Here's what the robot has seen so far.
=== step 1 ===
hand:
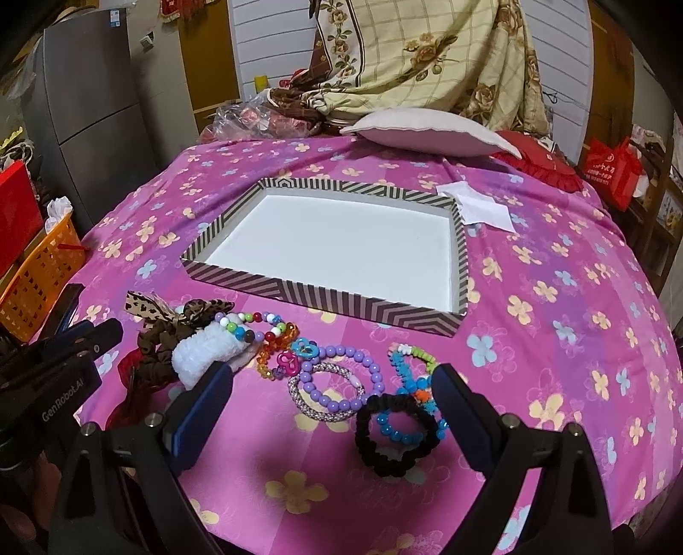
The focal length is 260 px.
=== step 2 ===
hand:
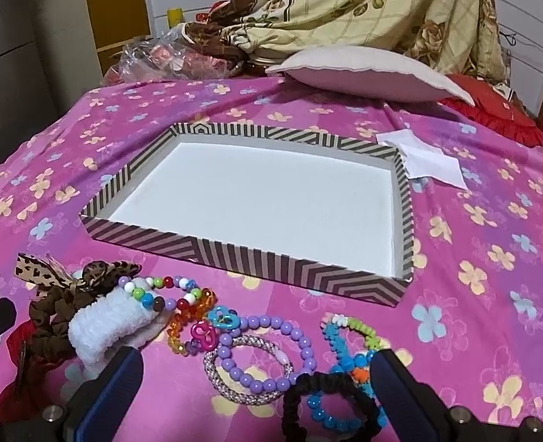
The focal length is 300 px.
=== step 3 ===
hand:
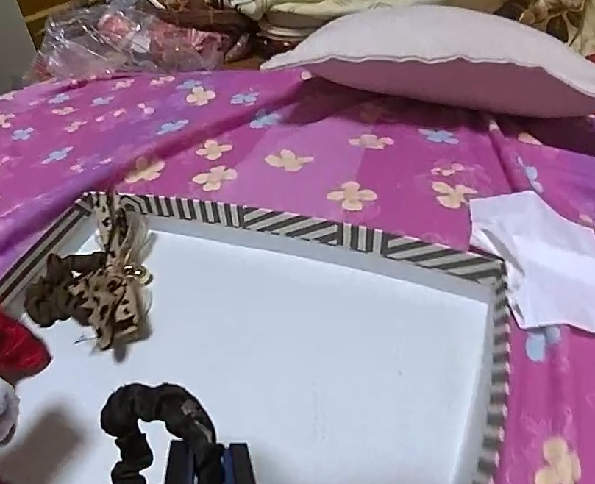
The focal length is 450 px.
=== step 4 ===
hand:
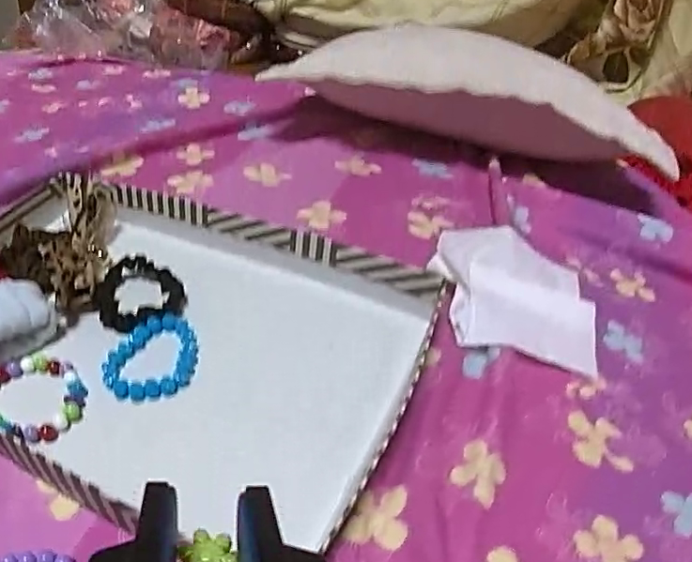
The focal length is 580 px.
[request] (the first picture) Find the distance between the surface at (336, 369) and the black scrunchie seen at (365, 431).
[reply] As the crow flies, the surface at (336, 369) to the black scrunchie seen at (365, 431) is 6.2 centimeters.
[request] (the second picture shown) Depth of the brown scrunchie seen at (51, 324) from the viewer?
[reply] Relative to the camera, the brown scrunchie seen at (51, 324) sits at a depth of 19.3 centimeters.
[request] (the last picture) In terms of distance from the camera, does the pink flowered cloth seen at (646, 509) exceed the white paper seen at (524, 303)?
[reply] No
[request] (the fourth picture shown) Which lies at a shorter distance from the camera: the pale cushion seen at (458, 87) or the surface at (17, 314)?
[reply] Of the two, the pale cushion seen at (458, 87) and the surface at (17, 314), the one nearest the camera is the surface at (17, 314).
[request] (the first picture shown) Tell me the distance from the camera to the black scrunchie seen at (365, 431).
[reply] The z-distance from the camera to the black scrunchie seen at (365, 431) is 18.1 centimeters.
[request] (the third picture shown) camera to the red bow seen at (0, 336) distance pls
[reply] The red bow seen at (0, 336) lies at roughly 24.2 centimeters from the camera.
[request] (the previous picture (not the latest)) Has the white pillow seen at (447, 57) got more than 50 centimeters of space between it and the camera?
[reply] No
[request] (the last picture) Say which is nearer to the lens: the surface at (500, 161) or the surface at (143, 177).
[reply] When the surface at (500, 161) and the surface at (143, 177) are compared by distance to the camera, the closer is the surface at (143, 177).
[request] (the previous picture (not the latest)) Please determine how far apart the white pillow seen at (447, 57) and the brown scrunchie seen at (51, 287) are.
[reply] The direct distance between the white pillow seen at (447, 57) and the brown scrunchie seen at (51, 287) works out to 41.5 centimeters.
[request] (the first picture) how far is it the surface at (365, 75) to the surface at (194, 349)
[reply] Straight-line distance, the surface at (365, 75) to the surface at (194, 349): 108.6 centimeters.
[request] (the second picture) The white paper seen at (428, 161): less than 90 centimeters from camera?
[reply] Yes
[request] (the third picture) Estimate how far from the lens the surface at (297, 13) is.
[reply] The camera sees the surface at (297, 13) at a depth of 74.8 centimeters.
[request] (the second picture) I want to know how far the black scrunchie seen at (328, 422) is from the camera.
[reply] The distance from the camera to the black scrunchie seen at (328, 422) is 16.0 centimeters.
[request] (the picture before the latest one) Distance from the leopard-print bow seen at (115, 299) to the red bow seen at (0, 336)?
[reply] The 3D distance between the red bow seen at (0, 336) and the leopard-print bow seen at (115, 299) comes to 8.4 centimeters.
